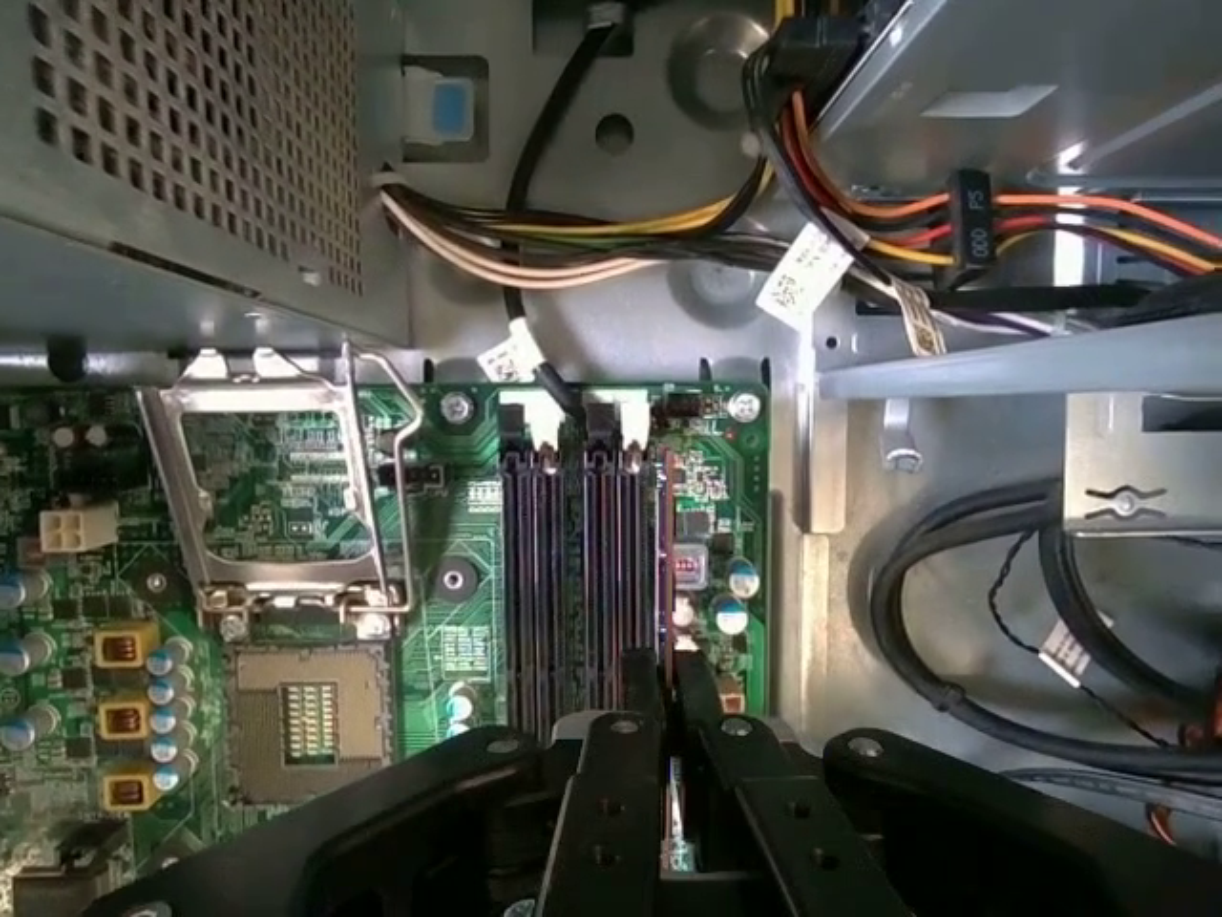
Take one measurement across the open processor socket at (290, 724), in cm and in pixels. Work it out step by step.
True span ≈ 4.1 cm
Edge pixels: (229, 726), (390, 723)
Span in pixels = √((390 - 229)² + (726 - 723)²) = 161 px
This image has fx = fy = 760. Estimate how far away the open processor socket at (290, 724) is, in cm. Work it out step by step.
Depth = focal length × true span / span in pixels = 760 × 4.1 / 161 = 19.4 cm
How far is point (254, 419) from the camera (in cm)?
18.6
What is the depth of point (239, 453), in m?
0.19
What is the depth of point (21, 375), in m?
0.19
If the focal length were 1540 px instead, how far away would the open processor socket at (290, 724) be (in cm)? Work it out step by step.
Depth = focal length × true span / span in pixels = 1540 × 4.1 / 161 = 39.2 cm
